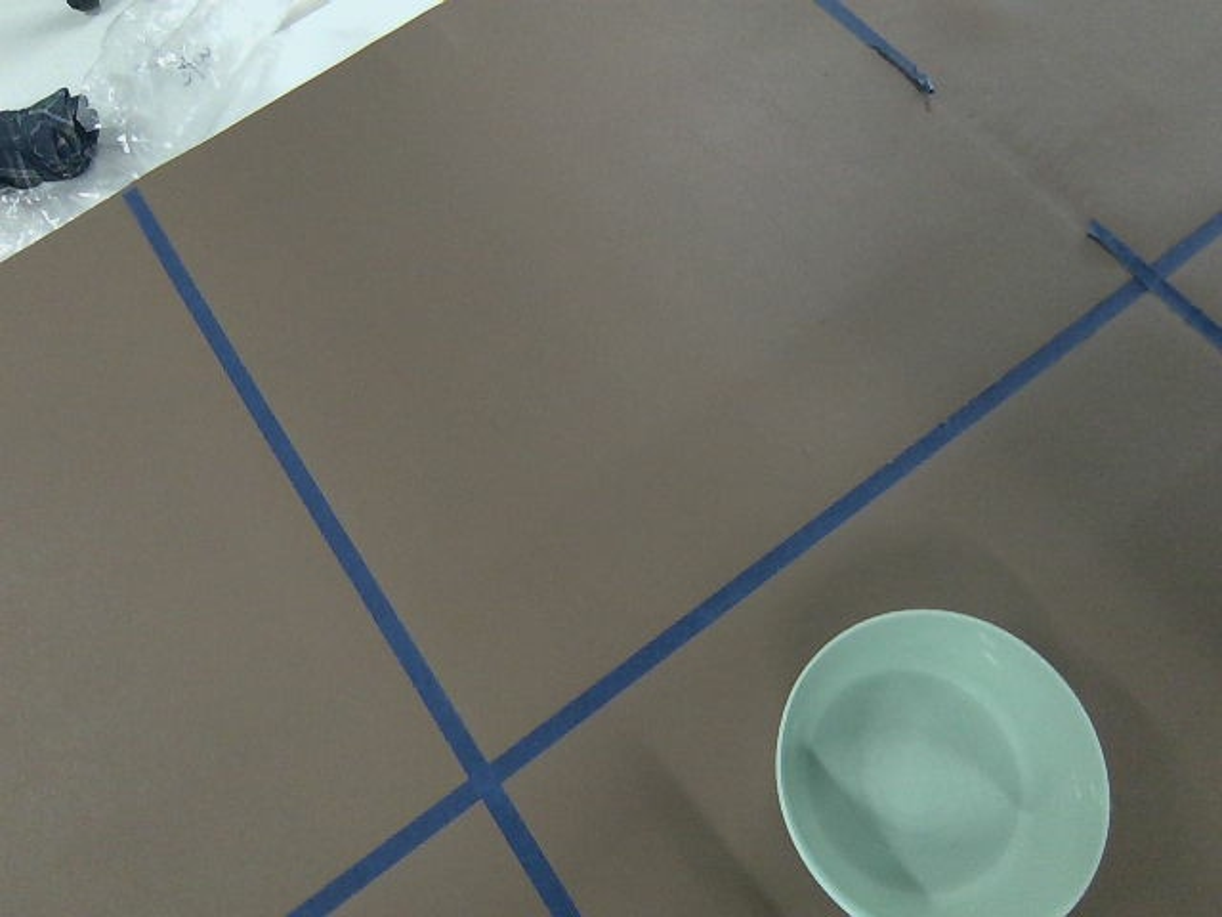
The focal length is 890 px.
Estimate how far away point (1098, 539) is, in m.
0.397
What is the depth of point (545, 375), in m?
0.451
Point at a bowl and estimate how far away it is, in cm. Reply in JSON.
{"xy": [944, 768], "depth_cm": 36.7}
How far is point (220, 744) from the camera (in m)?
0.396
